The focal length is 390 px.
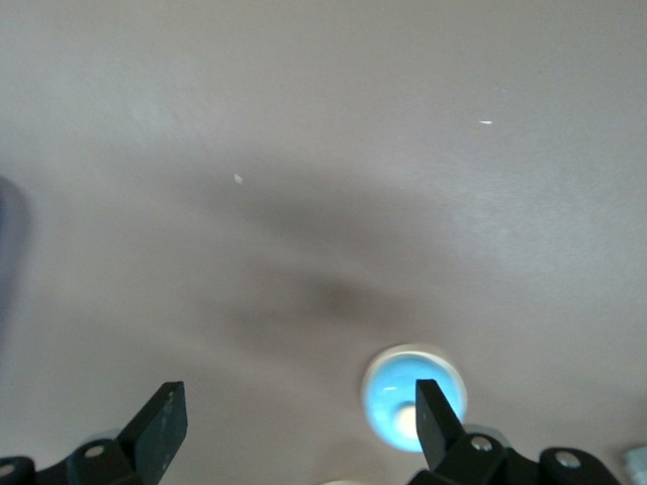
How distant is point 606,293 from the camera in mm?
231

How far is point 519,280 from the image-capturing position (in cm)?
24.1

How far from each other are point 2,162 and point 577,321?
17.33 inches

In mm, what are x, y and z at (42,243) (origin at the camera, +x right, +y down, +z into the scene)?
(-230, -1, 315)

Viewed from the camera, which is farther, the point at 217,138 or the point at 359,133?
the point at 217,138

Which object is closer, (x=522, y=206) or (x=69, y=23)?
(x=522, y=206)

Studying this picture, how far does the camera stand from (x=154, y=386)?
0.30m

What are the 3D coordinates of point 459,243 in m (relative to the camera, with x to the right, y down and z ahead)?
(0.084, -0.001, 0.247)

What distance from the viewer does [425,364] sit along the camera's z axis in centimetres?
25.7

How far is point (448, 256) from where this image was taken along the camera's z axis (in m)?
0.25

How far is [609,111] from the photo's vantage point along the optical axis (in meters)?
0.22

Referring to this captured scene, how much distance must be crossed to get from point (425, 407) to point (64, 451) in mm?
345

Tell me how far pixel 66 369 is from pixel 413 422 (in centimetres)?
28.2

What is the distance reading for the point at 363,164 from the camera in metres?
0.26

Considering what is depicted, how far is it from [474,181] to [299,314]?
0.14 m

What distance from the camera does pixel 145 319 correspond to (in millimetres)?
301
